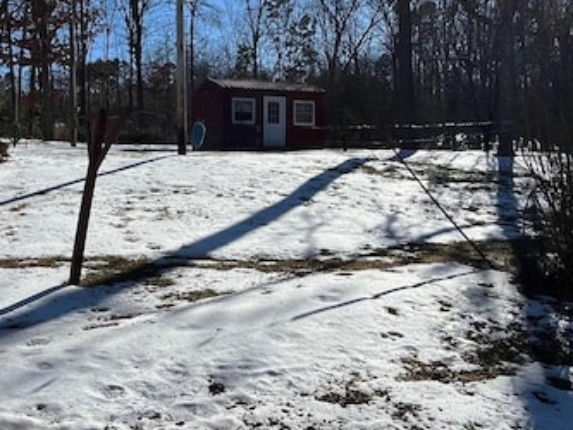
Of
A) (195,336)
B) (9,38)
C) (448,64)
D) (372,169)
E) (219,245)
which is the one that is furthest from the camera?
(448,64)

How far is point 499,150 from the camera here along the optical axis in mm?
13544

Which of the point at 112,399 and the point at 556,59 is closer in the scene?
the point at 112,399

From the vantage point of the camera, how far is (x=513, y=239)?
7050 mm

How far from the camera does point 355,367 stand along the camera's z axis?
3.49 metres

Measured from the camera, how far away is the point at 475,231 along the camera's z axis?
7.58 meters

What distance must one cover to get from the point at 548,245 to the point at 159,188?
5652mm

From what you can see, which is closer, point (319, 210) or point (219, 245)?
point (219, 245)

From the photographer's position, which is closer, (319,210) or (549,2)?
(549,2)

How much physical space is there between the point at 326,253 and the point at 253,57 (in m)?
37.3

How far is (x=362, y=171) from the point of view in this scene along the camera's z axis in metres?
11.8

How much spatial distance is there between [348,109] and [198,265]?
2681 centimetres

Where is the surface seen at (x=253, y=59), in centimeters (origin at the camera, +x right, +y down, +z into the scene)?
(-240, -1112, 4152)

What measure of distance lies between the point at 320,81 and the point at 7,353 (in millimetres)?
37829

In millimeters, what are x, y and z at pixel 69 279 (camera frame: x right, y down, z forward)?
(-1795, 537, 4706)

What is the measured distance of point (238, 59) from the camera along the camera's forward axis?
139 feet

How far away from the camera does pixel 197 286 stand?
4797mm

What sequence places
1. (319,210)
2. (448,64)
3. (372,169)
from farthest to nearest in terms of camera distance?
(448,64) > (372,169) > (319,210)

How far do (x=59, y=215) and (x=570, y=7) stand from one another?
5.77 meters

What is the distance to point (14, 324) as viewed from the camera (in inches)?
148

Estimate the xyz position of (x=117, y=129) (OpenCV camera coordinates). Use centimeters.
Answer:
(-137, -69, 459)

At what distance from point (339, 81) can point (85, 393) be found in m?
33.8

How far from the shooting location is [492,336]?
13.7 ft
